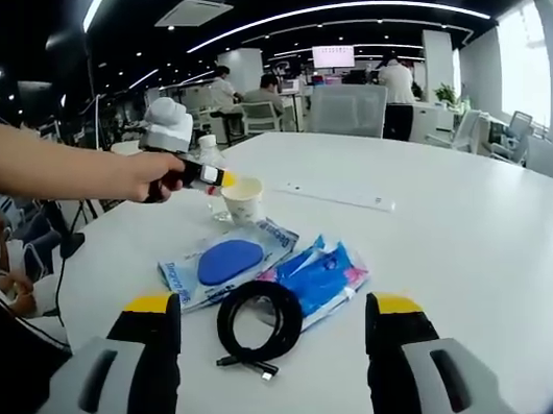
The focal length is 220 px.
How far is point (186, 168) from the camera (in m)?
0.300
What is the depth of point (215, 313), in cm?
26.8
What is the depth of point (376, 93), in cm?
93.3
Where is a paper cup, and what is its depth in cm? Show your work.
Pixel: (243, 198)
Endpoints: (238, 180), (255, 221)
Apparent size = sqrt((255 - 238)**2 + (221 - 180)**2) = 44 px
Real size ~ 8.4 cm
Distance = focal length * real size / apparent size = 220 * 8.4 / 44 = 42.0 cm
